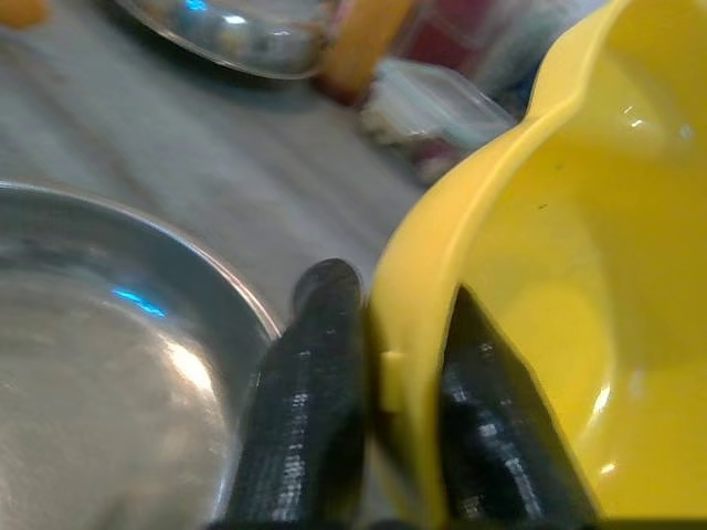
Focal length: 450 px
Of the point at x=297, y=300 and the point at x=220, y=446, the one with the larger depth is the point at x=220, y=446.
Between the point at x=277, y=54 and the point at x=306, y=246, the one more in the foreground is the point at x=306, y=246.
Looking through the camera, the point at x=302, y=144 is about 29.9 centimetres away.
